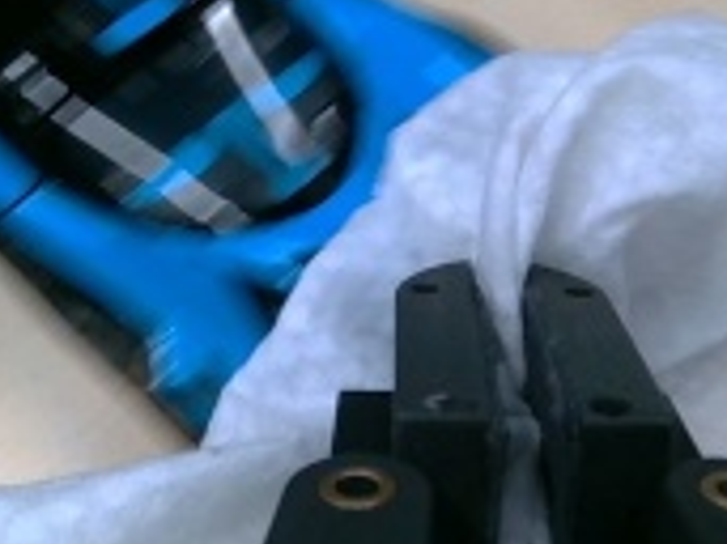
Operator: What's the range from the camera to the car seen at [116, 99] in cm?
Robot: 13.3
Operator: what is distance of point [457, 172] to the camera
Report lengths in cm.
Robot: 10.8
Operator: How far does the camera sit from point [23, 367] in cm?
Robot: 13.6
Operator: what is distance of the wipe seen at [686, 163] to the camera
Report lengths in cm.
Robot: 10.3
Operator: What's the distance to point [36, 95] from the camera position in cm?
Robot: 13.6
